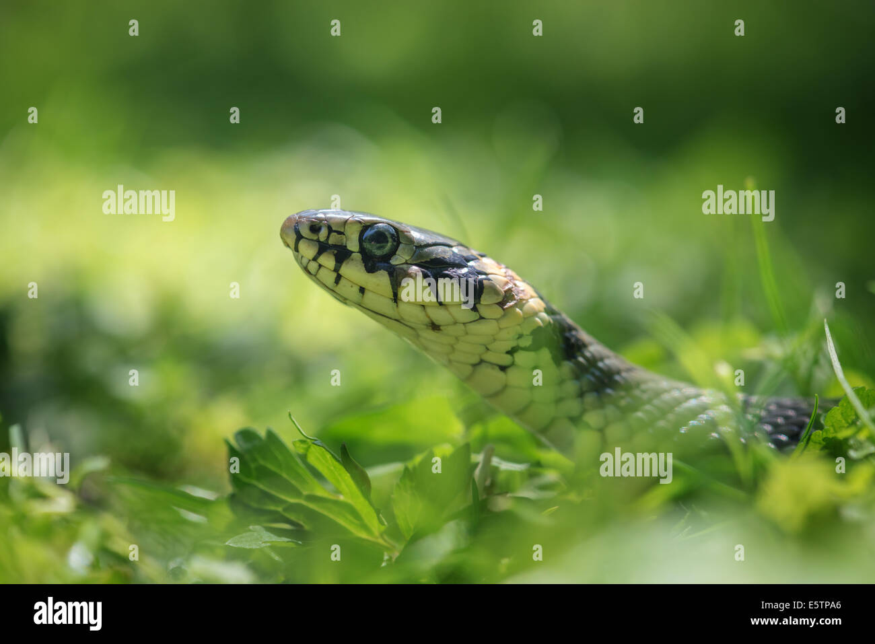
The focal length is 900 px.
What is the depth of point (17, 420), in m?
0.142
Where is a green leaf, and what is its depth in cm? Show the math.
Location: (301, 486)
Edges: (227, 446), (392, 546)
Size in the image = sqrt((392 - 227)**2 + (546 - 446)**2) = 193 px
Physical size ~ 2.1 cm
Depth = focal length * physical size / size in the image = 900 * 2.1 / 193 = 9.8 cm
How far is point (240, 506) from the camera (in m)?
0.101
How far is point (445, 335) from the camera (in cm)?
11.9
